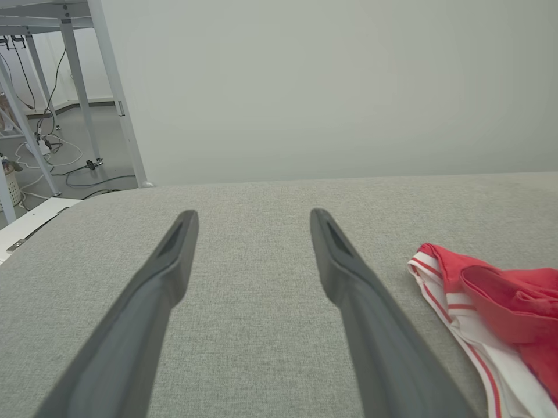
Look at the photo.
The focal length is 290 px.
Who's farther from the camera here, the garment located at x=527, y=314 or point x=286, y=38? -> point x=286, y=38
